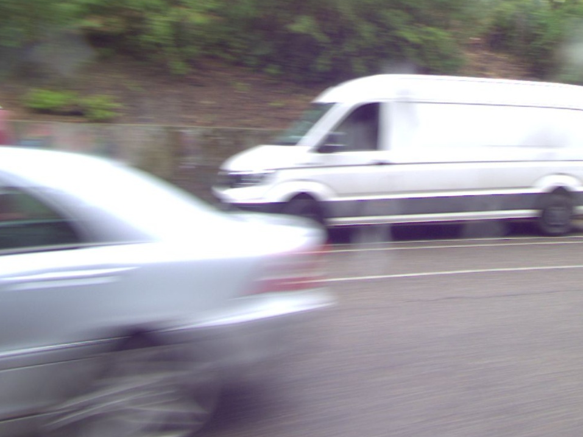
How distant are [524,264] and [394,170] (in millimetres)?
2458

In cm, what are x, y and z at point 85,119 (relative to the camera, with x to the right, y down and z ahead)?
(-401, -190, 1229)

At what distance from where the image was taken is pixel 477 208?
370 inches

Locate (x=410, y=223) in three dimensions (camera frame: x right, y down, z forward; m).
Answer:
(2.15, 0.08, 10.62)

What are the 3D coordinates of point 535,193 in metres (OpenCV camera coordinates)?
(4.10, -0.39, 9.66)

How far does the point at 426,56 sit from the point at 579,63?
4461 millimetres

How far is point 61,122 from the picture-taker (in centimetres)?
1207

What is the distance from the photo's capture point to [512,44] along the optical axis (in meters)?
18.1

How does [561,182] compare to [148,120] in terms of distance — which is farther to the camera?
[148,120]

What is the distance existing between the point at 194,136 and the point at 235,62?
355cm

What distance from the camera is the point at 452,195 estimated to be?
922 cm

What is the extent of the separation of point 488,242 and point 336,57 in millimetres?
8091

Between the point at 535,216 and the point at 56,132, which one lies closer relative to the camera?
the point at 535,216

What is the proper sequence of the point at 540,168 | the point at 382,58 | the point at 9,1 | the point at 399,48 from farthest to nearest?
1. the point at 399,48
2. the point at 382,58
3. the point at 9,1
4. the point at 540,168

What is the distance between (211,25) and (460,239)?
376 inches

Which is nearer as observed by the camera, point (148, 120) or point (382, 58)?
point (148, 120)

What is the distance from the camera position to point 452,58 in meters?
15.7

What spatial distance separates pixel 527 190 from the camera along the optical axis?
9552 mm

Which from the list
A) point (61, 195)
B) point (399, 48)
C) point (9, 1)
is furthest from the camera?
point (399, 48)

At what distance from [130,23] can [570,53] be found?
38.4 ft

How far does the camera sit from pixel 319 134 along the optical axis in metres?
8.59

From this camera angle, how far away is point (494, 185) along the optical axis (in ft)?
30.9

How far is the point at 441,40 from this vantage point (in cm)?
1534
